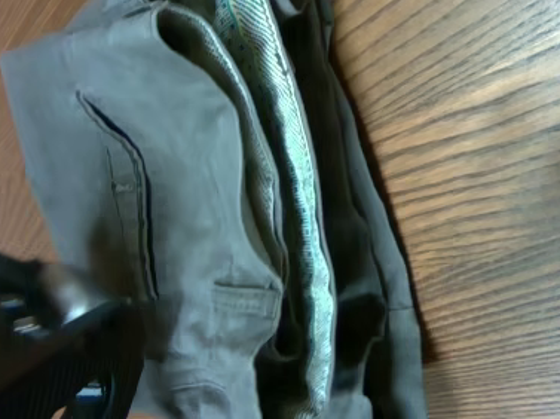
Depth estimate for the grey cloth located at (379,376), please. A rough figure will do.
Approx. 24 centimetres.

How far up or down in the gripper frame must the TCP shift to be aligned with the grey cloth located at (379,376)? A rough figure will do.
13 centimetres down.

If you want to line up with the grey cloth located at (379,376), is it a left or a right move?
Right.

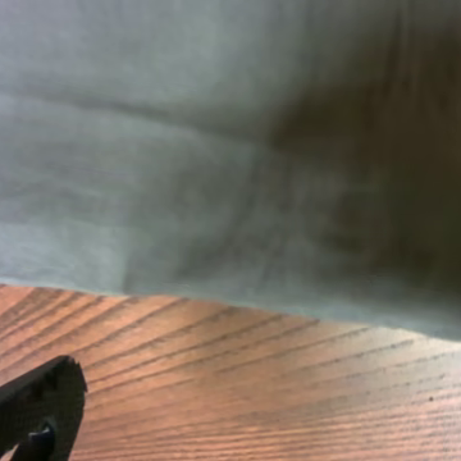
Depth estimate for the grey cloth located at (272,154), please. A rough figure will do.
Approx. 10 centimetres.

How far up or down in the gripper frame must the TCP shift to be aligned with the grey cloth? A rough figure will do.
5 centimetres up.

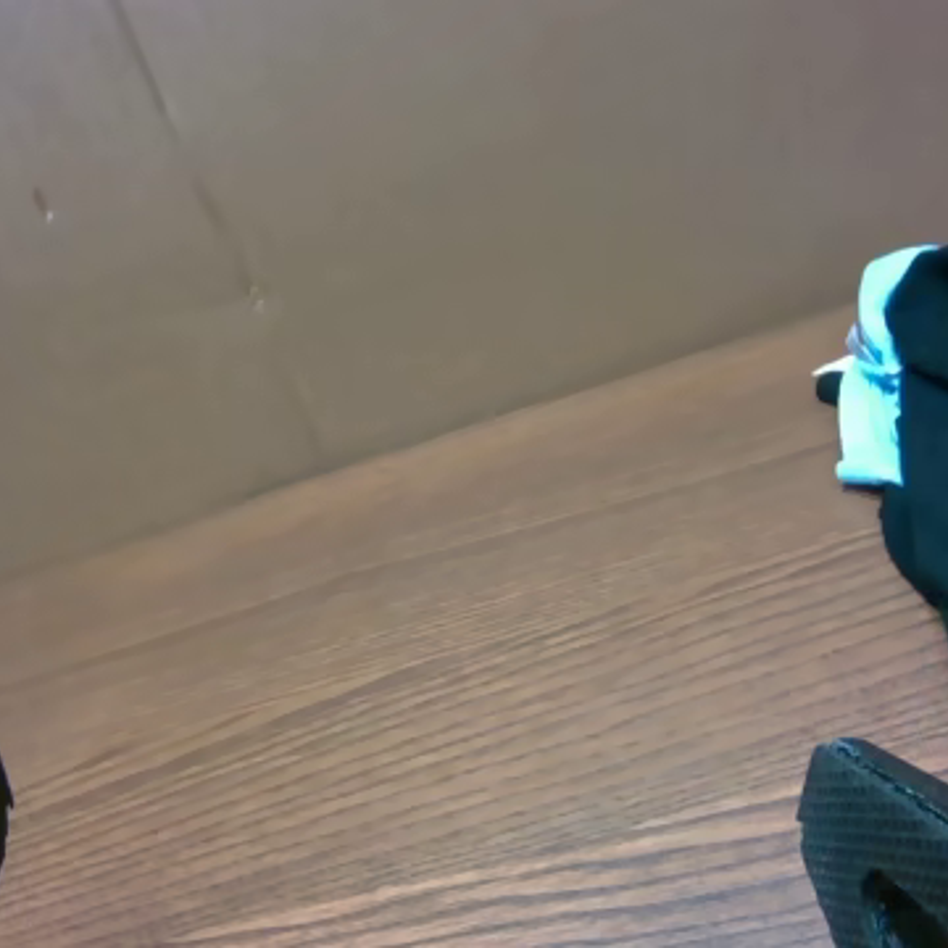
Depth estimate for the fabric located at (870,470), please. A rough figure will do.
Approx. 40 centimetres.

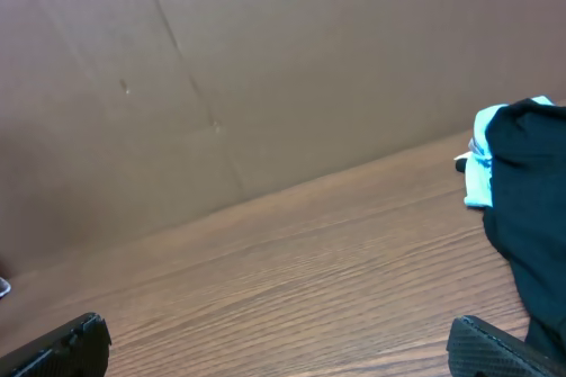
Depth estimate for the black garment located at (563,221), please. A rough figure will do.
Approx. 30 centimetres.

